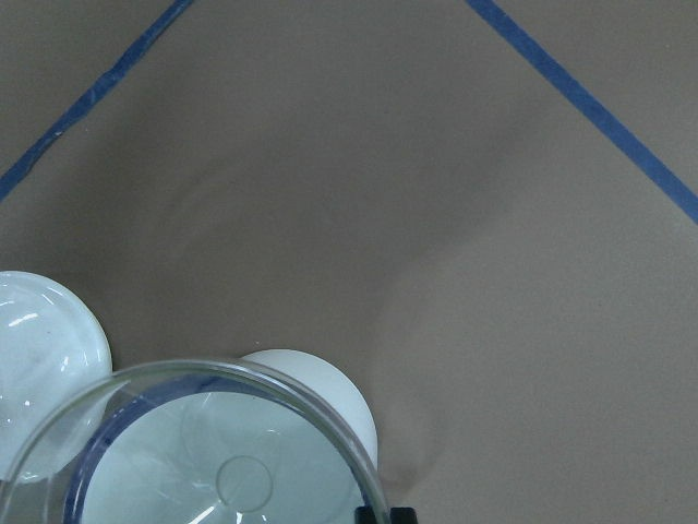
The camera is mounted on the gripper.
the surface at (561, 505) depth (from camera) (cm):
25
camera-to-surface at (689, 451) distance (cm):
25
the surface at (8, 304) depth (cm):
26
